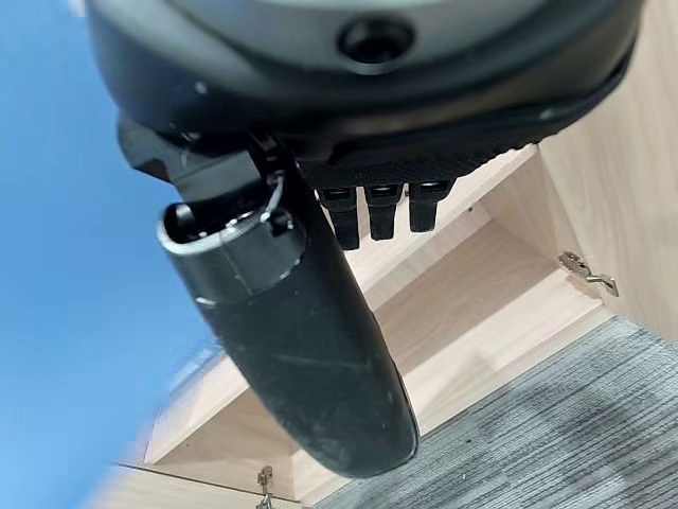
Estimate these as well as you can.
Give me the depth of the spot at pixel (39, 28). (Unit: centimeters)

22.8

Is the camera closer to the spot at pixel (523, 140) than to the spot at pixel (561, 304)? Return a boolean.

True

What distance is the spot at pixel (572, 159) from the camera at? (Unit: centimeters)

30.6

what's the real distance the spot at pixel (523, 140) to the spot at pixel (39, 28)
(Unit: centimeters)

33.8

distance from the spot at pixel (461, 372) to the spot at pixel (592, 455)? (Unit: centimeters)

21.5

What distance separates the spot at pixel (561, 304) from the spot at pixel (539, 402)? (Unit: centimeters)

17.6

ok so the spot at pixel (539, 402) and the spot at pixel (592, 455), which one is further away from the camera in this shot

spot at pixel (539, 402)

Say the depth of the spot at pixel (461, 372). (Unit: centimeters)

60.8

